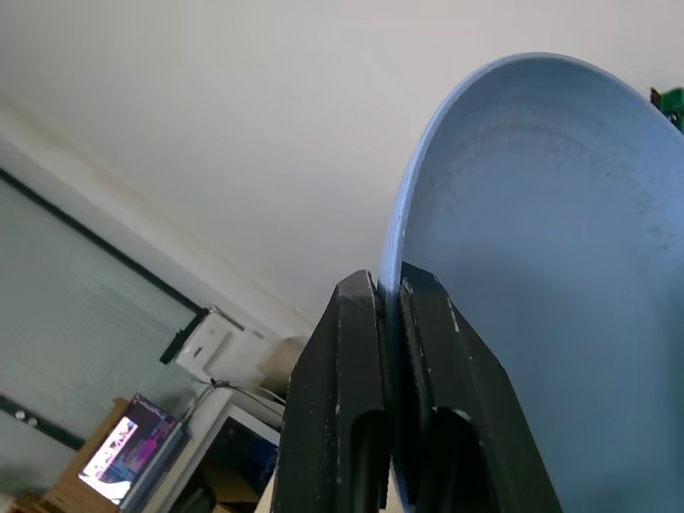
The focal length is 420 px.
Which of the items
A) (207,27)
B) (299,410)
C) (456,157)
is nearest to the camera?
(299,410)

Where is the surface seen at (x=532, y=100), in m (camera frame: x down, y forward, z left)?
(-0.053, 0.142, -0.067)

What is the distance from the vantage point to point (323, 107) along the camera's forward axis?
815 millimetres

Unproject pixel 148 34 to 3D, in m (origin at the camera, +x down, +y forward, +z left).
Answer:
(-0.444, 0.838, 0.378)

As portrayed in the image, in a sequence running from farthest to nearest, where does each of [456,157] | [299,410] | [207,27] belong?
1. [207,27]
2. [456,157]
3. [299,410]

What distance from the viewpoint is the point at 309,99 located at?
815 mm

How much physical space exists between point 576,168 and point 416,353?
0.437ft

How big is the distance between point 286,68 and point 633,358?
775mm

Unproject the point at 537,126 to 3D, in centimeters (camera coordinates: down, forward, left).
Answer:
(-4.6, 14.9, -7.1)

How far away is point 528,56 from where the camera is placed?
12.8cm

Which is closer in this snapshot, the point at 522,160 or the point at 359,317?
the point at 359,317

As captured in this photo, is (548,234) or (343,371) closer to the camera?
(343,371)

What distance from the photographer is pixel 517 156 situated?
0.145 metres

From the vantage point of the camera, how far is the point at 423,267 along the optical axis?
0.110 metres

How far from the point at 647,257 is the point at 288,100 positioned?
29.94 inches

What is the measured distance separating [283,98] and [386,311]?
826mm

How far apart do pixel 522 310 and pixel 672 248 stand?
94mm

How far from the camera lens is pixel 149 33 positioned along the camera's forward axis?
0.835m

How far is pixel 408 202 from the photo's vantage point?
90mm

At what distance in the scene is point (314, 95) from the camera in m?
0.806

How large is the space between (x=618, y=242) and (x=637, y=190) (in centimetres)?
2.5

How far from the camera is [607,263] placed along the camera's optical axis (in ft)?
0.539

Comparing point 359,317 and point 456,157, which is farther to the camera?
point 456,157
